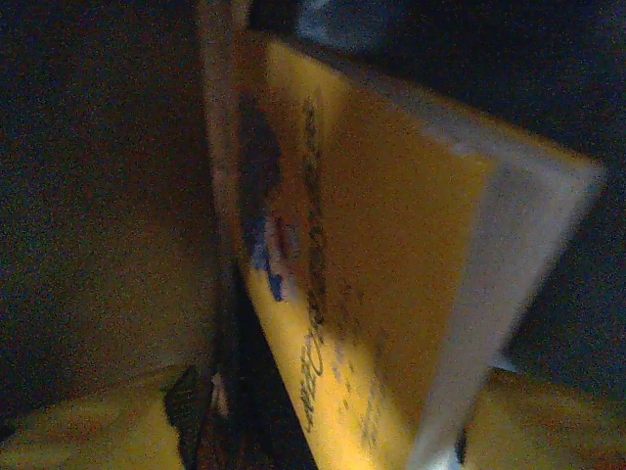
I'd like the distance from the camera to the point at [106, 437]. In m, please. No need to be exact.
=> It's roughly 0.06 meters from the lens.
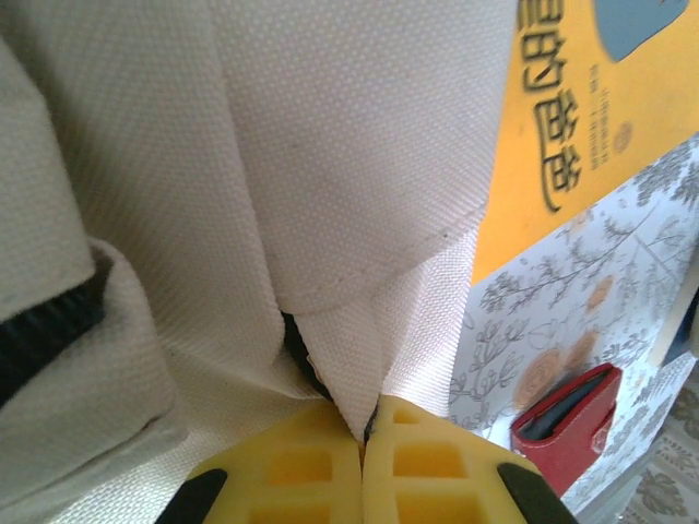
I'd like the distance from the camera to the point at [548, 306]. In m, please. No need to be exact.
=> It's roughly 0.19 meters from the lens.
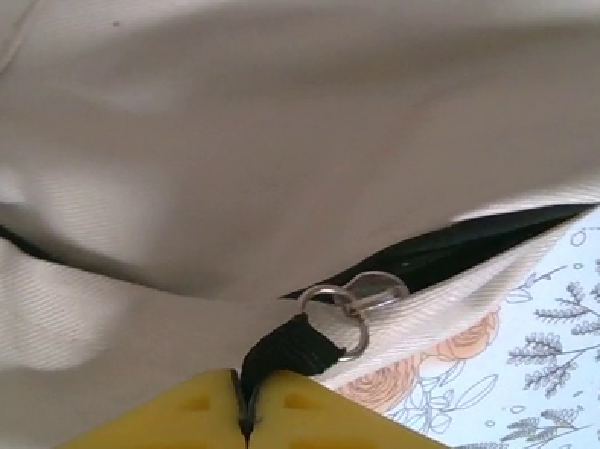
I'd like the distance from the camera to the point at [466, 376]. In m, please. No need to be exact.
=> It's roughly 0.24 meters from the lens.
